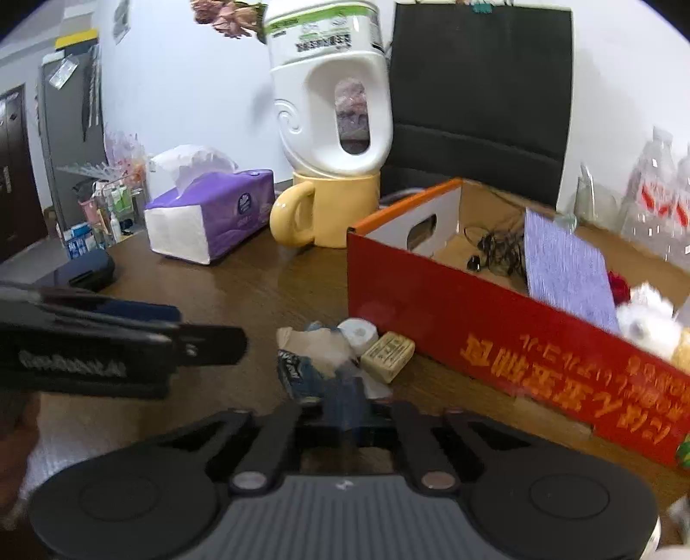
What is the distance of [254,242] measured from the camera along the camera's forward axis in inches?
13.63

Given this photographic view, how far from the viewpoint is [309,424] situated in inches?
3.51

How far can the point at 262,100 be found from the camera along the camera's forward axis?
2.127 ft

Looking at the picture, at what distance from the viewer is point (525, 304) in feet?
0.469

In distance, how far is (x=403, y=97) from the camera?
1.185ft

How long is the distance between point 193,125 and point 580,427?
121.6 centimetres

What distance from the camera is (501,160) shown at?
324mm

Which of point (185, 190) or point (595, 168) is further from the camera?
point (595, 168)

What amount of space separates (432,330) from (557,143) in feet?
0.921

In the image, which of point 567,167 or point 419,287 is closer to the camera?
point 419,287

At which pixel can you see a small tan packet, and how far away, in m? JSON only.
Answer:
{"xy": [387, 356], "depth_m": 0.191}

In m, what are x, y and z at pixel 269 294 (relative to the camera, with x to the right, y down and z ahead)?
(-0.064, -0.013, 0.262)

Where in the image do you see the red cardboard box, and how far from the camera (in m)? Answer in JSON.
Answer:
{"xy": [475, 328], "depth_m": 0.170}

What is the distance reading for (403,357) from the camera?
0.191 meters

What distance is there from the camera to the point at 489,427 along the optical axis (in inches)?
3.03

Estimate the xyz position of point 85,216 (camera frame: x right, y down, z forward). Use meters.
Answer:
(-1.798, -0.646, 1.594)

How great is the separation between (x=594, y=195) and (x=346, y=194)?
13.92 inches

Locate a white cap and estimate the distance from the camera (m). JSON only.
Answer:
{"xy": [358, 332], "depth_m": 0.214}

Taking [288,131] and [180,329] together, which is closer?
[180,329]

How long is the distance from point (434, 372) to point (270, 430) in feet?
0.456
